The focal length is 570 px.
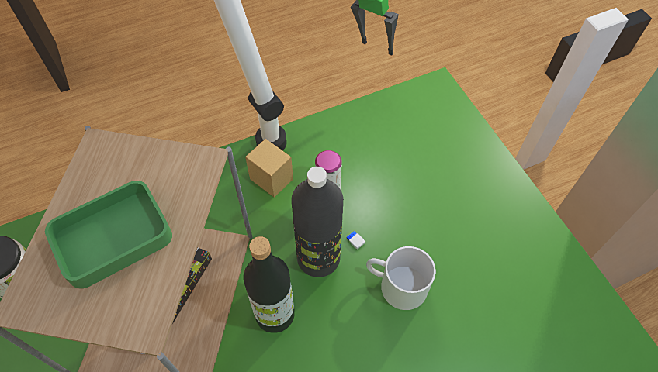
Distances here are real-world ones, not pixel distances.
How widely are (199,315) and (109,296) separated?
32.4 centimetres

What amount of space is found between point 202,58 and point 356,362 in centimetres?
197.4

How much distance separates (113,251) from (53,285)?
89mm

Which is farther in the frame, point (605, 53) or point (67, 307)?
point (605, 53)

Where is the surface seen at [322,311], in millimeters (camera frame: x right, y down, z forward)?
(-13, 243, 1100)

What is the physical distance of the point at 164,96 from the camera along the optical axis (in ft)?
8.37

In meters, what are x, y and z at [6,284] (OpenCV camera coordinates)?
(-0.564, 0.173, 1.001)

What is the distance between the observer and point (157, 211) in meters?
0.82

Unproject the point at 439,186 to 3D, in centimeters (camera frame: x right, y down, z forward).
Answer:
(24.2, 0.1, 125.0)

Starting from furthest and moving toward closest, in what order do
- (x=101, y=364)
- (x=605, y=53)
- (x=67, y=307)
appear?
(x=605, y=53), (x=101, y=364), (x=67, y=307)

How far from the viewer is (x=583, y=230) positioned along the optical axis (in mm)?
1399

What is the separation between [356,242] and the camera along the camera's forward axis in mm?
1166

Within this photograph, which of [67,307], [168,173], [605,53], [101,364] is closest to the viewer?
[67,307]

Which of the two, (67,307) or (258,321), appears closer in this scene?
(67,307)

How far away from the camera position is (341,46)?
2718 millimetres

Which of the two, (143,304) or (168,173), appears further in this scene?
(168,173)

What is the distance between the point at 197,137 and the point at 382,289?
60.59 inches

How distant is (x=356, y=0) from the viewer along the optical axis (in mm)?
1193

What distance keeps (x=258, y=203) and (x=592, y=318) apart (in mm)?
702

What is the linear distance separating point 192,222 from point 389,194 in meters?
0.52

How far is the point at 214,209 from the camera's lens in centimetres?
121.6

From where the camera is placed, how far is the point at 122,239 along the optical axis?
825 millimetres

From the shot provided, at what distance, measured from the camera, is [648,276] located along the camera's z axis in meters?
2.12
